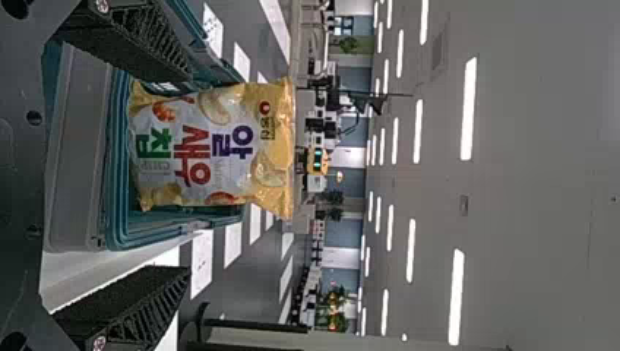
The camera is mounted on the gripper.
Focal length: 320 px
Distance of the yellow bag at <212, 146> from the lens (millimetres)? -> It's about 402 mm away.
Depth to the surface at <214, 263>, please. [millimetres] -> It's roughly 2861 mm from the lens.
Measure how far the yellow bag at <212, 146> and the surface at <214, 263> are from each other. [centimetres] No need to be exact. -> 271 cm
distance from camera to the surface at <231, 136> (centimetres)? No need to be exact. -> Roughly 40 cm.
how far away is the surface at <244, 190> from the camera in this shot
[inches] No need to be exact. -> 16 in, roughly.
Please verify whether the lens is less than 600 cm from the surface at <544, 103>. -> Yes.
